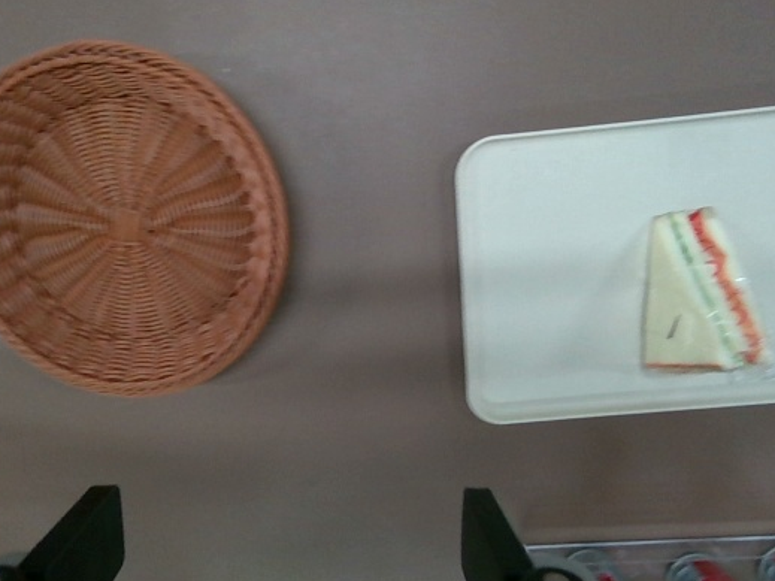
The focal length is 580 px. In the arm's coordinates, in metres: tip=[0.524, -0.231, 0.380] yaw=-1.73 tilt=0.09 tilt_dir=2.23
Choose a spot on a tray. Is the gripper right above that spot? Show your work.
Tray: pixel (547, 272)
Where the gripper would land: (349, 271)
Offset right in the image ≈ 0.179 m
Offset up in the image ≈ -0.002 m
Image right, in the arm's axes = (cos(yaw), sin(yaw)) = (cos(-1.73), sin(-1.73)) = (-0.159, -0.987)
Image up, in the arm's axes = (-sin(yaw), cos(yaw)) = (0.987, -0.159)
Move = offset right · image right + offset up · image up = 0.179 · (-0.159, -0.987) + (-0.002) · (0.987, -0.159) = (-0.030, -0.176) m
New position = tip + move = (0.524, -0.231) + (-0.030, -0.176) = (0.494, -0.407) m
Length of the move = √((-0.030)² + (-0.176)²) = 0.179 m
Lined up (within 0.02 m)? 0.179 ≥ 0.02, so no
